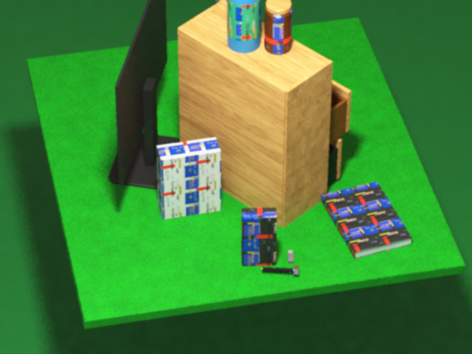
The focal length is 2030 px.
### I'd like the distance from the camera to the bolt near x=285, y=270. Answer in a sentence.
The bolt near x=285, y=270 sits 5.32 m from the camera.

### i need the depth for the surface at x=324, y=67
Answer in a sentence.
In this image, the depth of the surface at x=324, y=67 is roughly 5.23 m.

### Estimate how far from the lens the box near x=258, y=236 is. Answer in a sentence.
The camera sees the box near x=258, y=236 at a depth of 5.28 m.

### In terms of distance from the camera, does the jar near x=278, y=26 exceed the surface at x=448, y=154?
No.

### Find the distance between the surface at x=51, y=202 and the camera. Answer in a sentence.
Looking through the camera, the surface at x=51, y=202 is about 6.47 m away.

